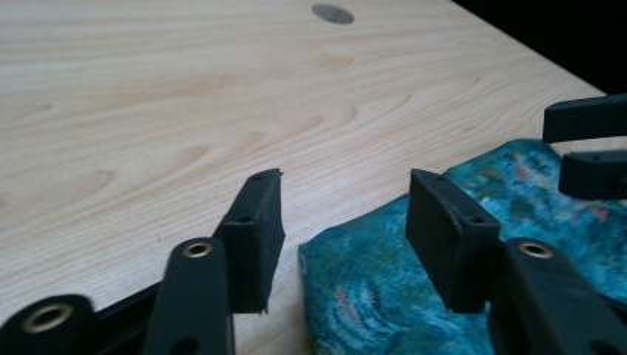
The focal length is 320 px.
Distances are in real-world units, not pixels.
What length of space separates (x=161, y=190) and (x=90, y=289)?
0.055 metres

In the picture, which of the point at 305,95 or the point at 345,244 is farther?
the point at 305,95

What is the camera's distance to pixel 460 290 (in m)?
0.074

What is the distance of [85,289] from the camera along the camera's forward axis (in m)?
0.127

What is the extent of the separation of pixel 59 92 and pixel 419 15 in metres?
0.409

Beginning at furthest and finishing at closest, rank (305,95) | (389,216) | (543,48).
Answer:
(543,48)
(305,95)
(389,216)

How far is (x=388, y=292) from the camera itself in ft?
0.434

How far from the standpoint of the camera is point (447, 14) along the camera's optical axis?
45.3cm

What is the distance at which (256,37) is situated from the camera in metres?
0.289

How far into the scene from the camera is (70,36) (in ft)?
0.758

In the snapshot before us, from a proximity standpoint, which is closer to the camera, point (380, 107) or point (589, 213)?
point (589, 213)

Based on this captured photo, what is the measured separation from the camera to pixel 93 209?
0.492 feet

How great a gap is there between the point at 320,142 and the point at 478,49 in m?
0.298

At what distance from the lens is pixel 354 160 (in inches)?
8.33

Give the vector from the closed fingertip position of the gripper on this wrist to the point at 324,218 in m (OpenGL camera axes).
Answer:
(-0.004, -0.015, -0.063)

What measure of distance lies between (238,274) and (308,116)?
0.170 m

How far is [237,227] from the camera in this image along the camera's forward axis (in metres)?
0.072

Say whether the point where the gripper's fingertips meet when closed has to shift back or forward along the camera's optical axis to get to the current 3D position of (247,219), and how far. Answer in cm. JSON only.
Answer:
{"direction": "back", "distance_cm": 3.9}

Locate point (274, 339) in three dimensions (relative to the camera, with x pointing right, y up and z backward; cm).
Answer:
(-1.6, -6.6, -13.1)

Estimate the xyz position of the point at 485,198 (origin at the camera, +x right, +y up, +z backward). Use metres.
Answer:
(0.097, -0.012, -0.181)

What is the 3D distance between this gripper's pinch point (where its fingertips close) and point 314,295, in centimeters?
4.8

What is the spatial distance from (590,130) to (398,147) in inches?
4.35

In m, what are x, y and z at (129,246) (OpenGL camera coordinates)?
(-0.082, -0.030, -0.142)

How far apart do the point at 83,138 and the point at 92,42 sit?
4.02 inches

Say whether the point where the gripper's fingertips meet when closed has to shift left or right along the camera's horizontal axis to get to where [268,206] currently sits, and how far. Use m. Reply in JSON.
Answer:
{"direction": "left", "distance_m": 0.021}

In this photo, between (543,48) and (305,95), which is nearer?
(305,95)

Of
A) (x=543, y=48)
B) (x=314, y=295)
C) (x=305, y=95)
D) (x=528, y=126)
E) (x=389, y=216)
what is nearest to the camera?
(x=314, y=295)
